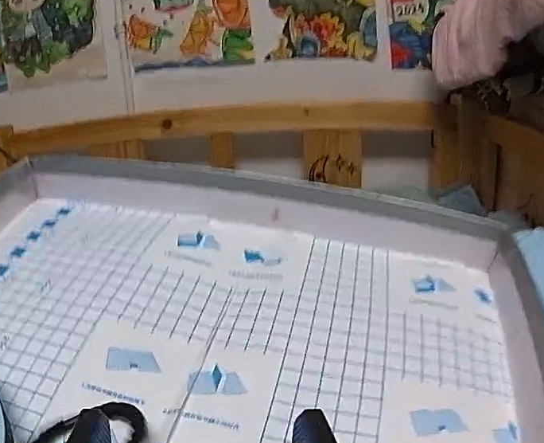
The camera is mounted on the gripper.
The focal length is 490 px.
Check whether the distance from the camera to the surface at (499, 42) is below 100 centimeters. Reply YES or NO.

YES

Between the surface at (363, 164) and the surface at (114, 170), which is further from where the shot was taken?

The surface at (363, 164) is farther.

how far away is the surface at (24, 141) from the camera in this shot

Somewhere near 100.1 centimeters.

